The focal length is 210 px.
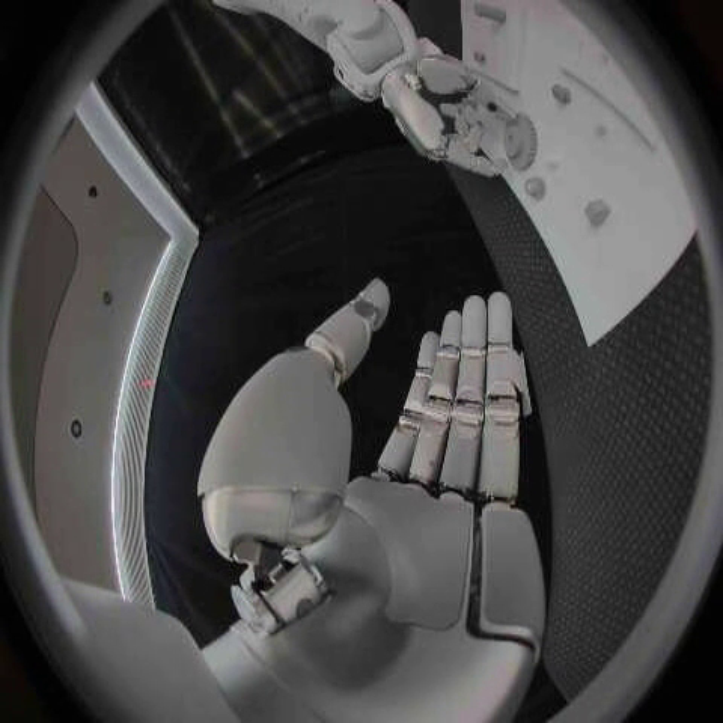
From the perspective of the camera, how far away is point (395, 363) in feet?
2.14

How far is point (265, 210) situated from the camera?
3.649 feet

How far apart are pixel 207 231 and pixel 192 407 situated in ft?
4.08

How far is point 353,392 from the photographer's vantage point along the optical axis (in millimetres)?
665

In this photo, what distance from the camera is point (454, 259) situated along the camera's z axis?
72.4 cm

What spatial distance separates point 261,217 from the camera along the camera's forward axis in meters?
1.10

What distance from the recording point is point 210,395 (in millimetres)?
803

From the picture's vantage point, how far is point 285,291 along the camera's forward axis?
85.7cm

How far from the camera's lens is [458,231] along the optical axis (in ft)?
2.48

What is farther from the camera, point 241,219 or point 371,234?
point 241,219

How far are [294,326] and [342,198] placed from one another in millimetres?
631

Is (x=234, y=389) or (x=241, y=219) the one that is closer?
(x=234, y=389)

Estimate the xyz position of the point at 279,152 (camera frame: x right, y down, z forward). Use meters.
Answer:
(-0.557, -1.098, 1.007)

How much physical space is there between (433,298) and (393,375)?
273 millimetres

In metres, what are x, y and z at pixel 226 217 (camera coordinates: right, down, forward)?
(-1.080, -0.912, 1.244)

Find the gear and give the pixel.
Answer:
(518, 139)

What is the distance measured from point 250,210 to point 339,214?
0.77m
